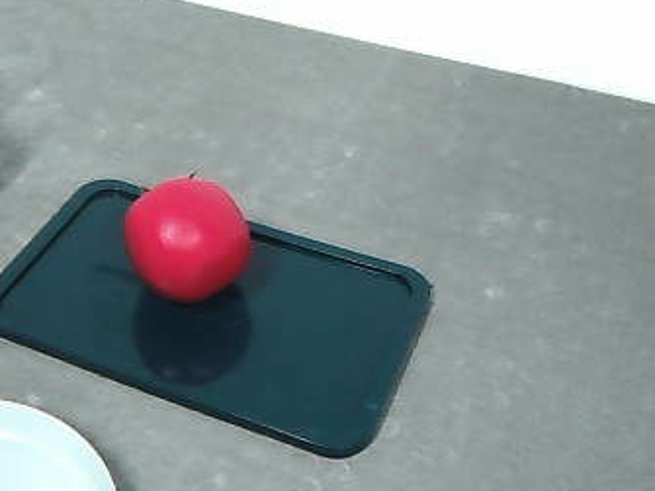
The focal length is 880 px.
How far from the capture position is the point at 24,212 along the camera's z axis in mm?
624

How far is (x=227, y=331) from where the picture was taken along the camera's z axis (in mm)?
552

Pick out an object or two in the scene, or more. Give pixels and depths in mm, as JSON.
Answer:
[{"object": "dark tray", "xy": [321, 343], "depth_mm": 552}, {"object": "grey worktop", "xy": [571, 239], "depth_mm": 651}, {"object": "tomato", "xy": [190, 235], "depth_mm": 524}]

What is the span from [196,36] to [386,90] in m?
0.19

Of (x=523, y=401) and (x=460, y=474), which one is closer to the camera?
(x=460, y=474)

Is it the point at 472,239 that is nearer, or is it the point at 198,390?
the point at 198,390

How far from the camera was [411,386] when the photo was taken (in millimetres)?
539

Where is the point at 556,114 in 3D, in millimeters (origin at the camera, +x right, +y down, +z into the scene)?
(187, -107, 766)

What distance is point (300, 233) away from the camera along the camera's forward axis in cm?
63.2

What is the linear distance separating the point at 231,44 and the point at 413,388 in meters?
0.41

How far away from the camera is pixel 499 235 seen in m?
0.65

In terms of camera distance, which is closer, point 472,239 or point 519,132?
point 472,239

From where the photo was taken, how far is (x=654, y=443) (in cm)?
52.4

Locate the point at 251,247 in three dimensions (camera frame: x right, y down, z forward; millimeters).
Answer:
(-53, 1, 613)

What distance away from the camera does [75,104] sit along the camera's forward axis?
72.7 centimetres

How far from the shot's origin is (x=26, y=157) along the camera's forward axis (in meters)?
0.67

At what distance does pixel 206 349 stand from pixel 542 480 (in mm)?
209

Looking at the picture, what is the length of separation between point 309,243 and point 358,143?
0.13 meters
